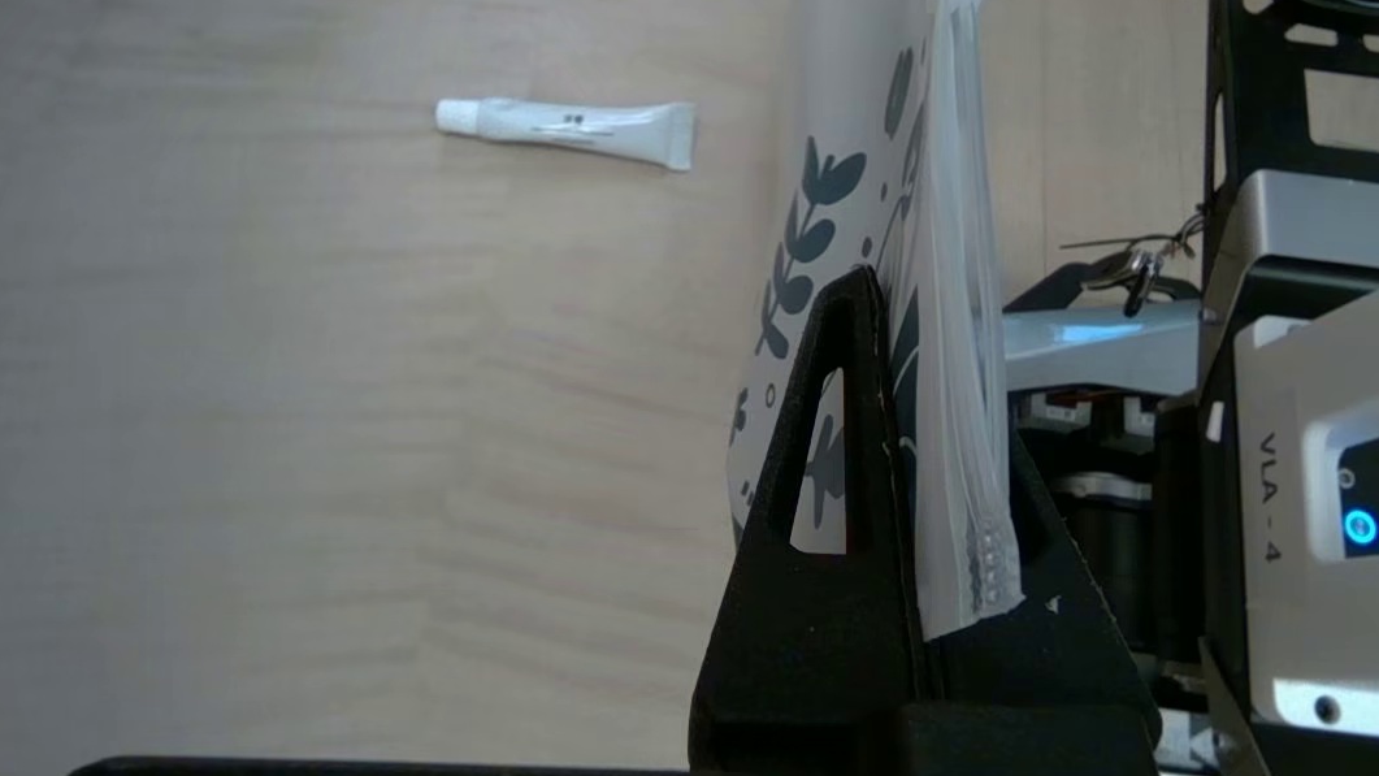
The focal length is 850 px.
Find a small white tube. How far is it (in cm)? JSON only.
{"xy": [566, 126], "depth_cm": 25.2}
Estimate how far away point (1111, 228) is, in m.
1.111
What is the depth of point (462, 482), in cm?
22.3
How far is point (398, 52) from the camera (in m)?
0.262
